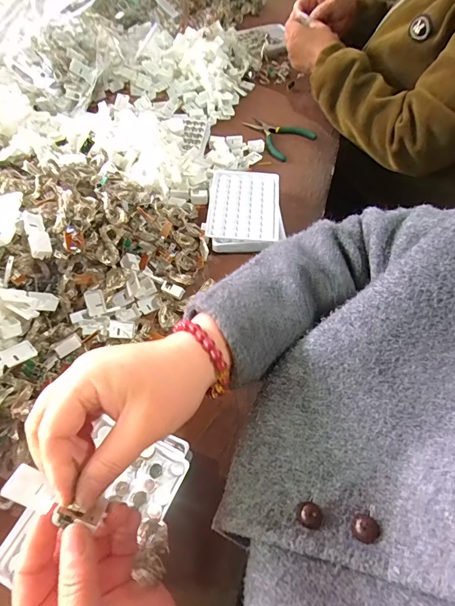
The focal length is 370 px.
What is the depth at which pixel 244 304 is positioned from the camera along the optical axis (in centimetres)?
26.0

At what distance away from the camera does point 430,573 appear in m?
0.176

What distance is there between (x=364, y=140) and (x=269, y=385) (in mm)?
540

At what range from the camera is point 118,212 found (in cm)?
46.4

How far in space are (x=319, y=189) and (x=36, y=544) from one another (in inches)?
21.71

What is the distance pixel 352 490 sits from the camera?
0.226m

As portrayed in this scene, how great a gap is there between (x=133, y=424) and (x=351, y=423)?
0.449 ft

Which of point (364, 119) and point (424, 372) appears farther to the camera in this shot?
point (364, 119)

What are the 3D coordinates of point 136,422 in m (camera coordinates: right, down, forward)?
(-0.052, 0.069, 0.215)

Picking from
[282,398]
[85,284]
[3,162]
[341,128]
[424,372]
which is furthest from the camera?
[341,128]

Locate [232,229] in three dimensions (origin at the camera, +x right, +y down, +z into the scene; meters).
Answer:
(0.007, -0.098, 0.495)

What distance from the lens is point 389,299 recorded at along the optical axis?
0.729 feet

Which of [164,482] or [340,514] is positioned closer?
[340,514]

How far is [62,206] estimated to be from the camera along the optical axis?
1.366 ft

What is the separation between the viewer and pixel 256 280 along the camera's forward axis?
0.930 ft

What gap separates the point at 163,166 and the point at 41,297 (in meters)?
0.273

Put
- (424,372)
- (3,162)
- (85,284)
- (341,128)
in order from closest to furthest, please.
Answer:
(424,372) → (85,284) → (3,162) → (341,128)

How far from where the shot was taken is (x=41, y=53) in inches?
23.86

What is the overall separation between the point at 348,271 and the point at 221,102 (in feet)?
1.764

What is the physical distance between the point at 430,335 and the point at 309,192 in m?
0.417

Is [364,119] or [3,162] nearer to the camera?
[3,162]

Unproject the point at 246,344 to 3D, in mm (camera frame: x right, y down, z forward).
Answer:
(13, 28, 250)

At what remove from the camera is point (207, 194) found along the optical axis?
0.552 m
